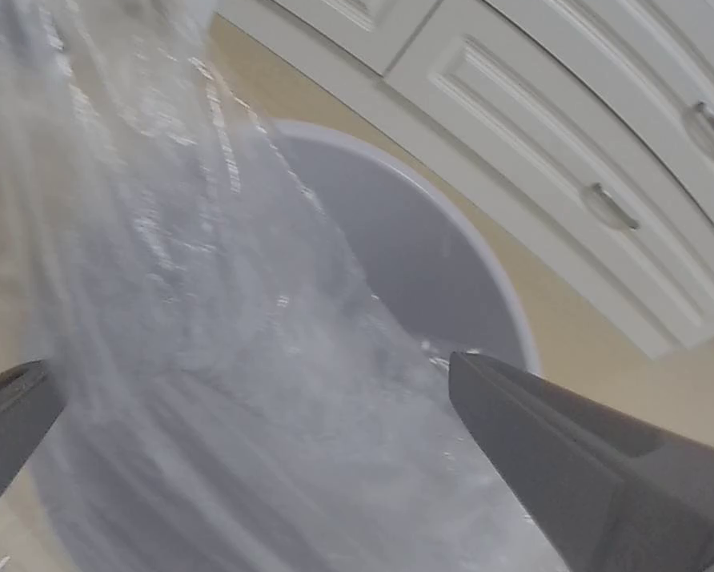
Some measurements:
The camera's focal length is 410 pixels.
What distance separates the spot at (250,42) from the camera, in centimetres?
57.5 cm
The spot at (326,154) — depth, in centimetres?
21.0 cm
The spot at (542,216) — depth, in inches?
26.6 in
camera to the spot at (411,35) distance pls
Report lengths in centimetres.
50.7 cm
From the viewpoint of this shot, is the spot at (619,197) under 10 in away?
No
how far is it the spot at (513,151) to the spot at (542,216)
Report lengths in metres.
0.136 m
